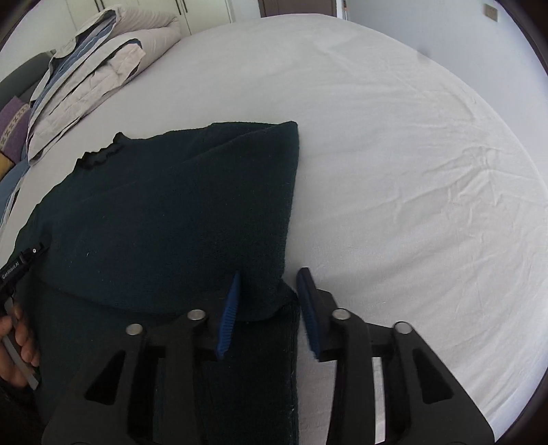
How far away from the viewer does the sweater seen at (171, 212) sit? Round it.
6 inches
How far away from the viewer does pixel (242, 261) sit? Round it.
5 inches
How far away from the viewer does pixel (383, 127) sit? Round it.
7 inches
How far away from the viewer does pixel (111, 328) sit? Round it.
4 inches
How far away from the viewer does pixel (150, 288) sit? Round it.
5 inches
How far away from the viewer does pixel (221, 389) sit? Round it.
4 inches
